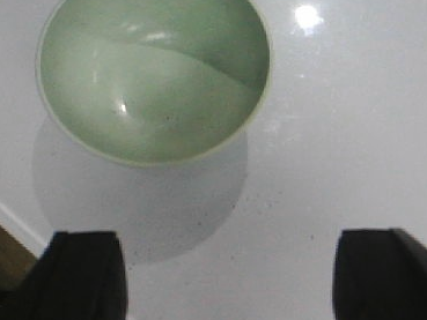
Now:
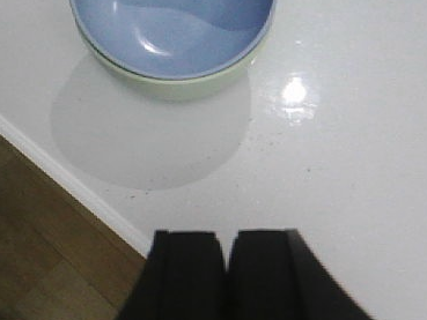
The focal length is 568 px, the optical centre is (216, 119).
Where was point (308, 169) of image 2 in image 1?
[311, 236]
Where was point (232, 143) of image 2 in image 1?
[226, 206]
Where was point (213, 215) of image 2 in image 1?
[207, 294]
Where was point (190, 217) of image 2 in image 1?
[179, 297]
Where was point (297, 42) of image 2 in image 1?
[302, 75]
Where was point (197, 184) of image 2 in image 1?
[187, 256]
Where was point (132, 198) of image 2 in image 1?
hidden
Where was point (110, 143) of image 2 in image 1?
[90, 208]
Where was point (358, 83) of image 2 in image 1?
[369, 127]
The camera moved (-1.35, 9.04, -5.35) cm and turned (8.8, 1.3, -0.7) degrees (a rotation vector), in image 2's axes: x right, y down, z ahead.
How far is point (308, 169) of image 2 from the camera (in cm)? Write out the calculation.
Same point in image 1: (311, 236)
Lens distortion: small
Without the rotation = (311, 236) rotated by (-8.8, -1.3, 0.7) degrees = (300, 331)
Disparity in y = 331 - 169 = 162 px
Pixels from centre = 331 - 119 = 212 px
Depth = (focal length * move down - pixels from centre * move ahead) / disparity = (568 * 9.04 - 212 * (-5.35)) / 162 = (5134.72 - (-1134.2)) / 162 = 6268.92 / 162 = 38.7 cm
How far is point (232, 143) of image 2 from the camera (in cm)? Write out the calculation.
Same point in image 1: (226, 206)
Lens distortion: small
Without the rotation = (226, 206) rotated by (-8.8, -1.3, 0.7) degrees = (212, 298)
Disparity in y = 298 - 143 = 155 px
Pixels from centre = 298 - 119 = 179 px
Depth = (focal length * move down - pixels from centre * move ahead) / disparity = (568 * 9.04 - 179 * (-5.35)) / 155 = (5134.72 - (-957.65)) / 155 = 6092.37 / 155 = 39.3 cm
